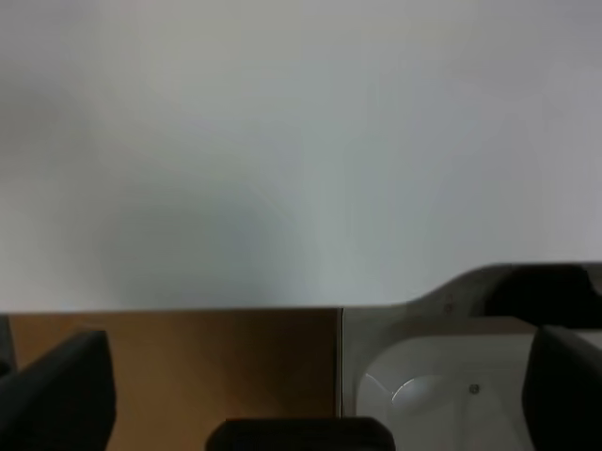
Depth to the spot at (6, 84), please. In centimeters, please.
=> 24.9 centimeters.
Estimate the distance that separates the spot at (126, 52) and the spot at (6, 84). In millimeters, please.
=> 54 millimeters.
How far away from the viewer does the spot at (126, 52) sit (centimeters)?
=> 24.6 centimeters.
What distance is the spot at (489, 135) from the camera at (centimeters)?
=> 25.7 centimeters.
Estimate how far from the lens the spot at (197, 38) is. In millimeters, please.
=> 245 millimeters.
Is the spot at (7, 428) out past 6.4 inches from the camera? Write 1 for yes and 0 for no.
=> 0
